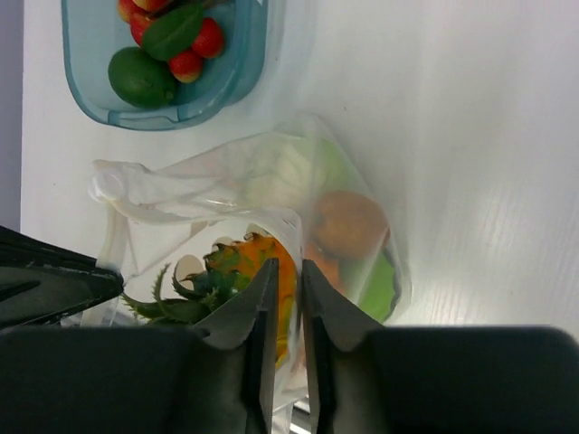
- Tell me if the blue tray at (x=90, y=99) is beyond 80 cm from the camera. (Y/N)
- N
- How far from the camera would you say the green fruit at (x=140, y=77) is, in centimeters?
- 39.2 cm
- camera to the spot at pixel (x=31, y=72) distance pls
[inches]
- 22.5 in
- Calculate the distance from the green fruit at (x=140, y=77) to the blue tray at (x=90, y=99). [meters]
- 0.068 m
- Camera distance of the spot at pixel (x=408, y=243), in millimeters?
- 339 mm
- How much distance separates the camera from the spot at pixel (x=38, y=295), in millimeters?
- 165 mm
